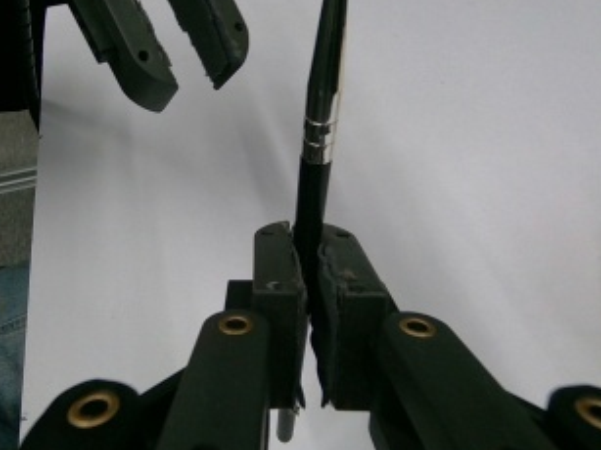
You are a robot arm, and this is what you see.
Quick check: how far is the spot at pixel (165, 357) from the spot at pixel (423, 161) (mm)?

195 millimetres

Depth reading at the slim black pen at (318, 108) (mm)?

76 millimetres

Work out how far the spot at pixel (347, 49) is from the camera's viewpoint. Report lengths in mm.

360 millimetres

